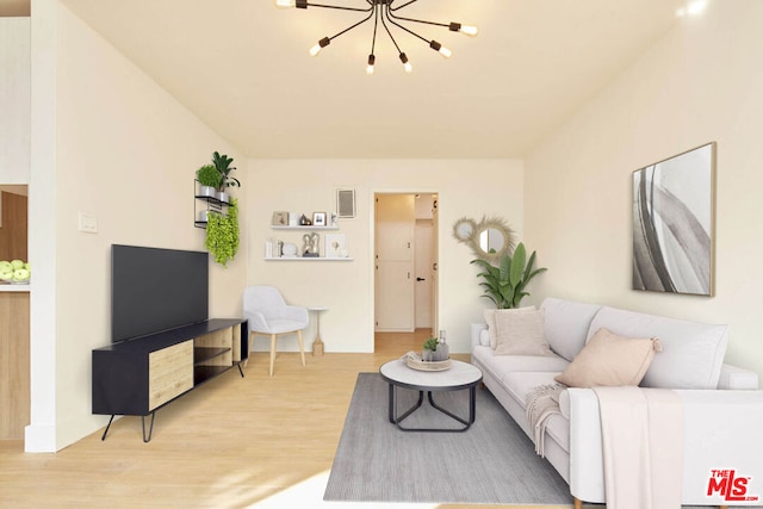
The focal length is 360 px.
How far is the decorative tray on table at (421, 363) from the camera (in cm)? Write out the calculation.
Endpoints: (400, 358), (450, 367)
True size: about 37.7 cm
Apparent size = sqrt((450 - 400)^2 + (367 - 358)^2) = 51 px
Distance from the camera = focal length * true size / apparent size = 360 * 37.7 / 51 = 266.1 cm
